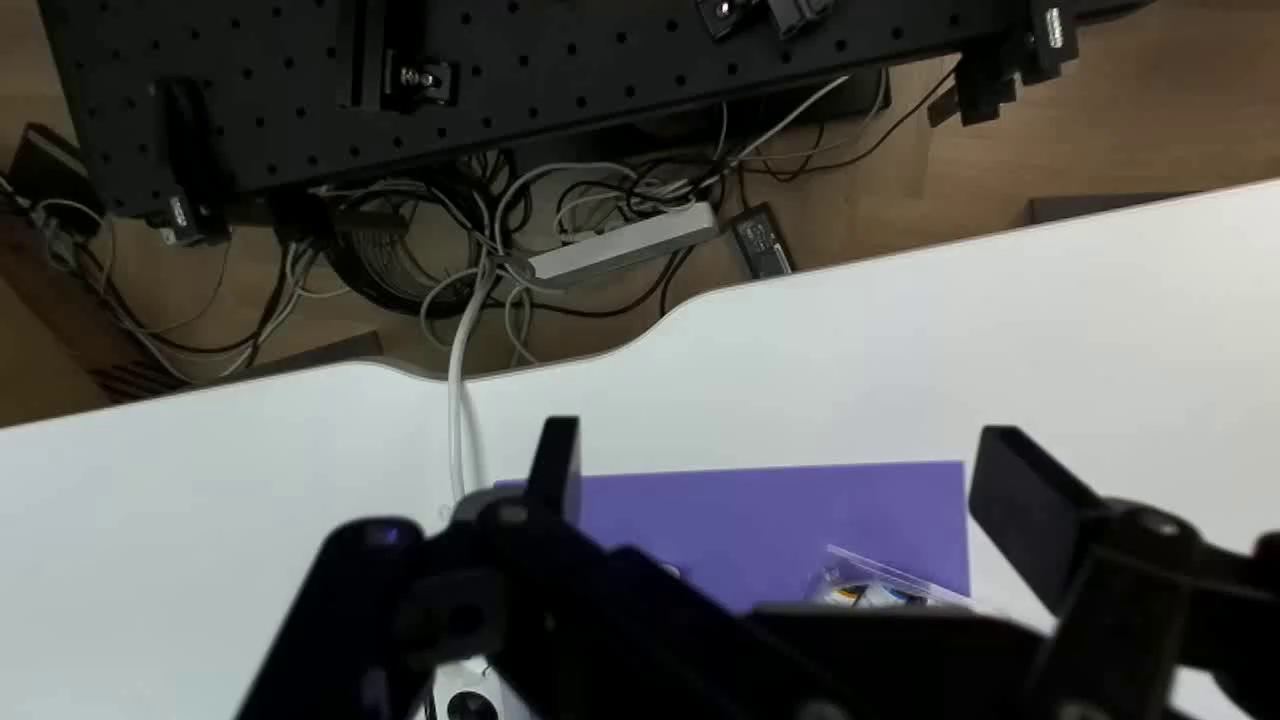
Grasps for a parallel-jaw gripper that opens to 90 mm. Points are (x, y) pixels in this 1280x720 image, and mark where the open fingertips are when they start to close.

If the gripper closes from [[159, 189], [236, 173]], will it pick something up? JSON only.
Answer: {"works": true}

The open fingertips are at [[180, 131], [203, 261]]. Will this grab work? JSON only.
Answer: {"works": false, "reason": "slips"}

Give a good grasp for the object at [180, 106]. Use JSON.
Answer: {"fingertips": [[167, 249], [218, 143]]}

